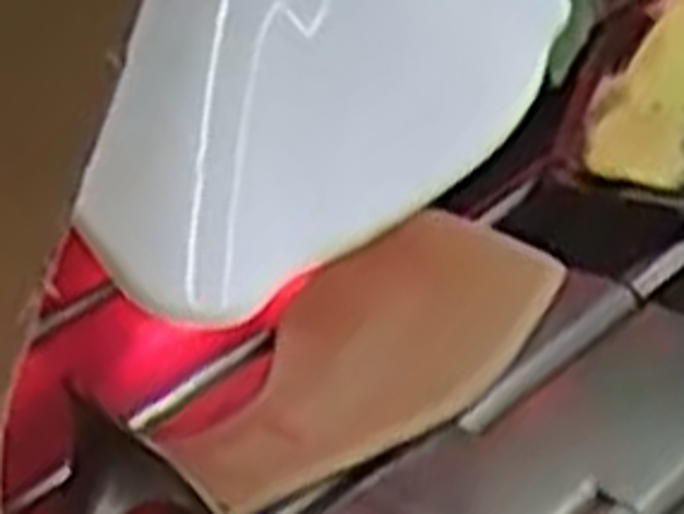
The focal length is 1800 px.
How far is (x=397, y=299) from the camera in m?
0.624

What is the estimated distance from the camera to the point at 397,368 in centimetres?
59.7

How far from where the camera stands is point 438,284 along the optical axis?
0.632 metres

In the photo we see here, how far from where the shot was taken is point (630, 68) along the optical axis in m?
0.697

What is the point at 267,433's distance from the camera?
0.568 metres

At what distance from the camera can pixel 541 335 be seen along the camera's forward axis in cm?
62.2

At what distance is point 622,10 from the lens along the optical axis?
2.292ft

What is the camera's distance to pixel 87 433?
487mm

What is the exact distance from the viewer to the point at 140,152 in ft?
1.266
